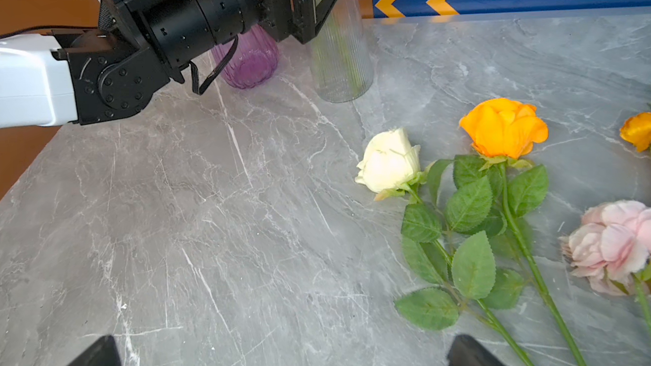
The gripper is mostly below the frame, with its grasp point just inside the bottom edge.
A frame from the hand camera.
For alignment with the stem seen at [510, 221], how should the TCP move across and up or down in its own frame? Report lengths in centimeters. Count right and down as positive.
(+21.3, +9.7)
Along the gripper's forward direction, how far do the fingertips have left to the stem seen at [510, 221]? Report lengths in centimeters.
18.7
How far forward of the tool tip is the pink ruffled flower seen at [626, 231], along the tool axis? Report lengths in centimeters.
13.5
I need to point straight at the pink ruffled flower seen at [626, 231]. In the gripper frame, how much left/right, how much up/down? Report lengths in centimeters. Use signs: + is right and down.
(+25.8, +6.8)
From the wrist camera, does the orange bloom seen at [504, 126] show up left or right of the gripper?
right
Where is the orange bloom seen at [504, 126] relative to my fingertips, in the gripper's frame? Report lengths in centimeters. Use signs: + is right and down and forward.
(+22.4, +3.3, +24.7)
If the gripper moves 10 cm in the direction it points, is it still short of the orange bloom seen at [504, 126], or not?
yes
